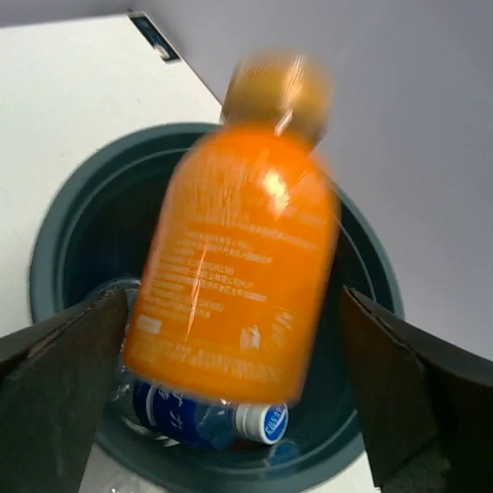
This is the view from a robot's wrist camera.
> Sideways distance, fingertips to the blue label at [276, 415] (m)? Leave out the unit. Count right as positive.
+0.023
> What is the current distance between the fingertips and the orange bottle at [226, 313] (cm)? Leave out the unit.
2.8
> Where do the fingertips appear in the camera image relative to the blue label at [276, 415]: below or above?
Above
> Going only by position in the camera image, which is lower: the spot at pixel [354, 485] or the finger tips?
The spot at pixel [354, 485]
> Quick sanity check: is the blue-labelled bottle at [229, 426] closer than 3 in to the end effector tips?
No
